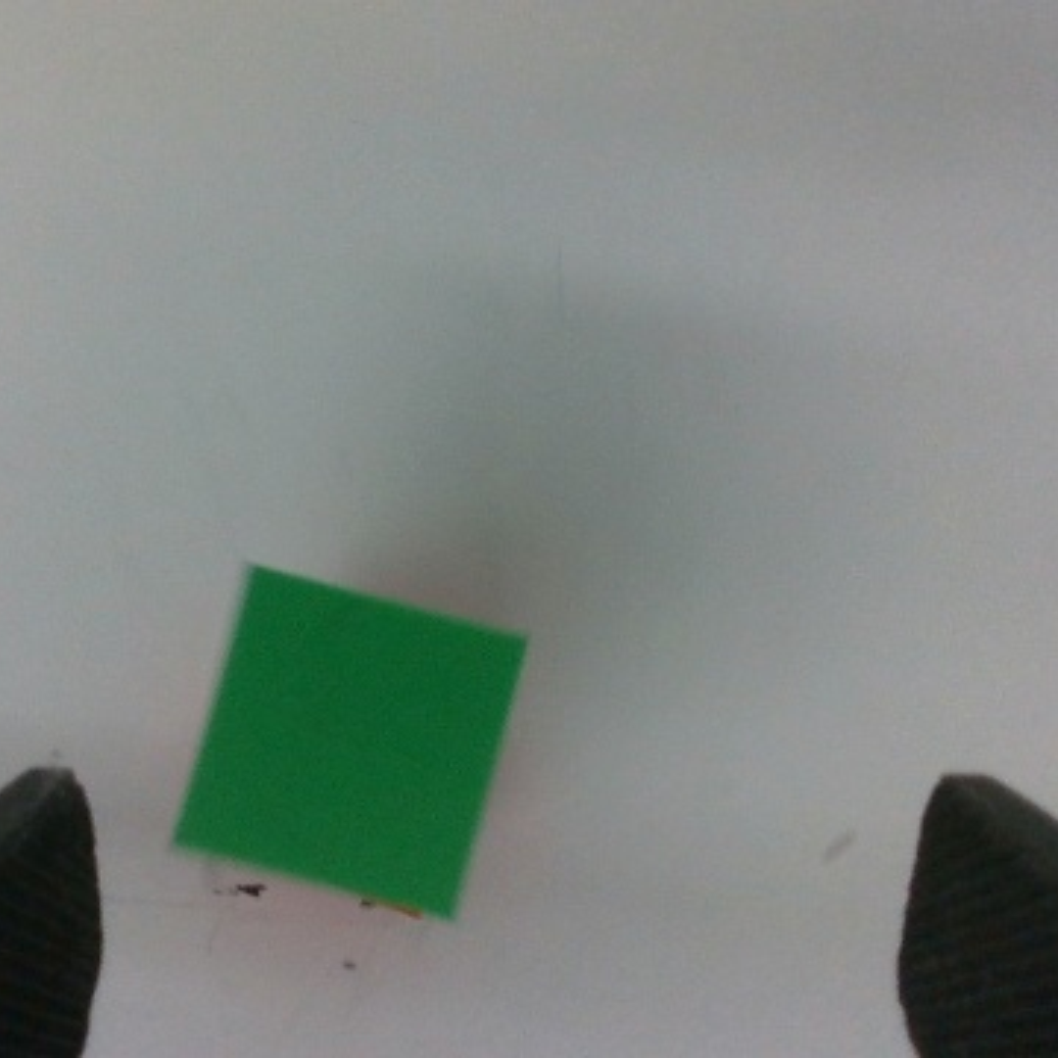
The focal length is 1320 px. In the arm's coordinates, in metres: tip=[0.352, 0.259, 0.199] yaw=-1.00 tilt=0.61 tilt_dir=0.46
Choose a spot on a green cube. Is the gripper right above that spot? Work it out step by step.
Green cube: pixel (357, 739)
Spot straight below the gripper: (420, 887)
Offset right in the picture ≈ -0.010 m
Offset up in the picture ≈ 0.022 m
Picture right, in the arm's axes = (cos(yaw), sin(yaw)) = (cos(-1.00), sin(-1.00)) = (0.540, -0.841)
Picture up, in the arm's axes = (-sin(yaw), cos(yaw)) = (0.841, 0.540)
Move = offset right · picture right + offset up · picture up = -0.010 · (0.540, -0.841) + 0.022 · (0.841, 0.540) = (0.013, 0.020) m
Goal = tip + move = (0.352, 0.259) + (0.013, 0.020) = (0.365, 0.279) m
Distance to move = √(0.013² + 0.020²) = 0.024 m
Lined up (within 0.02 m)? 0.024 ≥ 0.02, so no
